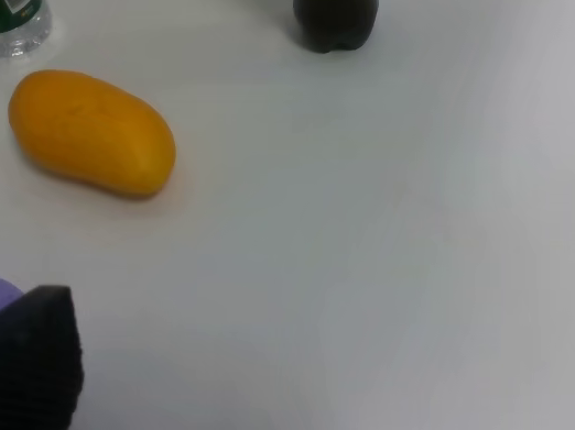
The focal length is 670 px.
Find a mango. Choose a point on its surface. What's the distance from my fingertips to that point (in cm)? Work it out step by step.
Where the fingertips would meet: pixel (354, 333), depth ≈ 12.0 cm
Mango: pixel (85, 130), depth ≈ 40.0 cm
Forward = object depth - fingertip depth = 40.0 - 12.0 = 28.0 cm
Right of the fingertips ≈ -15.4 cm
Down from the fingertips ≈ -5.2 cm
Total distance = √(forward² + right² + down²) = √(28.0² + (-15.4)² + (-5.2)²) = 32.4 cm
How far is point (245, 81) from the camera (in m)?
0.495
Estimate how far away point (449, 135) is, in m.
0.461
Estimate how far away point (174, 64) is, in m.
0.506
